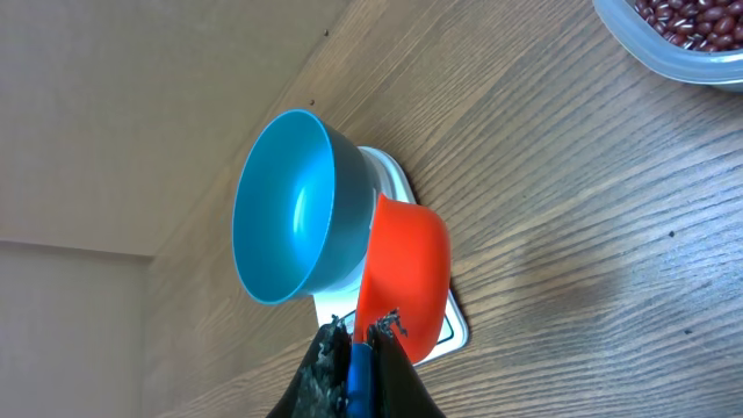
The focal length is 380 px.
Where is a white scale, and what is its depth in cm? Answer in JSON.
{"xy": [337, 300], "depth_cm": 36.9}
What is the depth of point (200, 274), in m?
0.70
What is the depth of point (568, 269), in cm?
24.4
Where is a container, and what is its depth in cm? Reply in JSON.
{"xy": [708, 69], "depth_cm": 15.2}
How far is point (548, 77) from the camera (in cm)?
27.4
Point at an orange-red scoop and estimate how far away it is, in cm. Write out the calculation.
Position in the image: (409, 253)
Edges: (363, 272), (449, 288)
Size in the image = √((449 − 363)² + (288 − 272)²) = 87 px
Actual size ≈ 3.0 cm
Distance = focal length × actual size ÷ size in the image = 380 × 3.0 ÷ 87 = 13.1 cm
